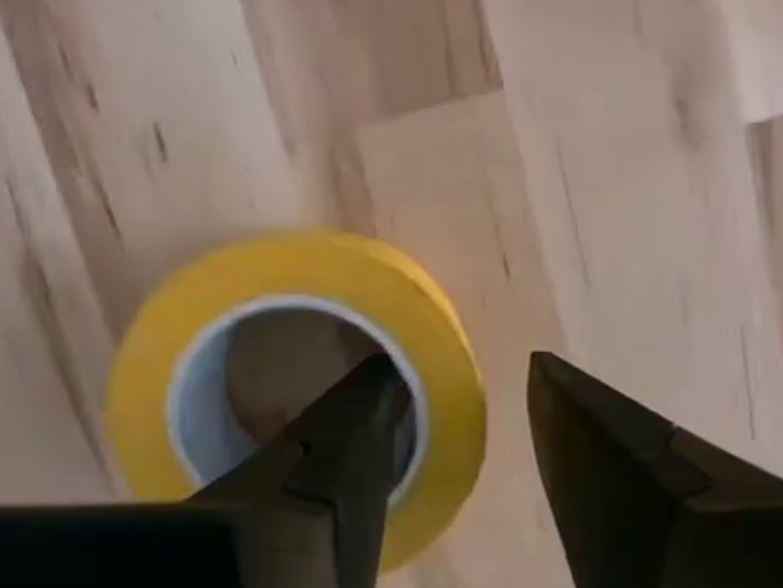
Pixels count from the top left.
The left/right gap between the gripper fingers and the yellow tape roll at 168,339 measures 4.9 cm to the left.
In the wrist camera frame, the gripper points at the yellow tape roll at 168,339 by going up.
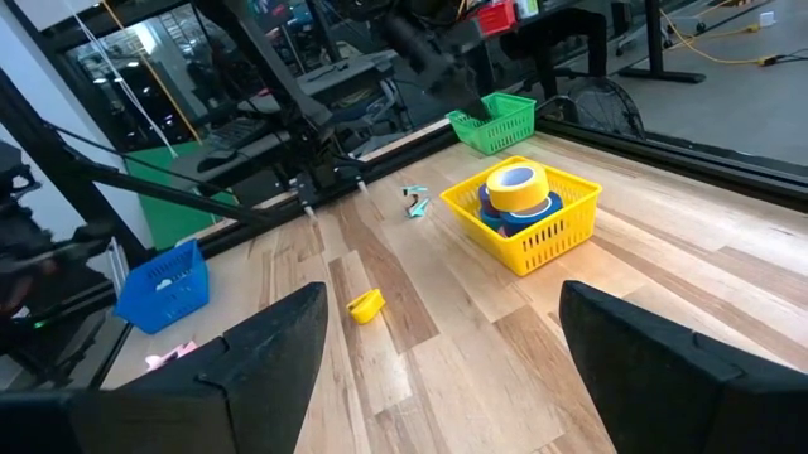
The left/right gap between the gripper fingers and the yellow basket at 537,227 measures 10.4 cm to the right.
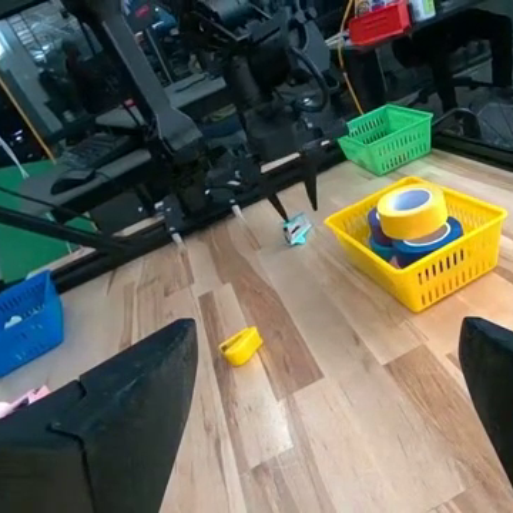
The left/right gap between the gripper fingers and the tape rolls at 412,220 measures 9.4 cm to the right.
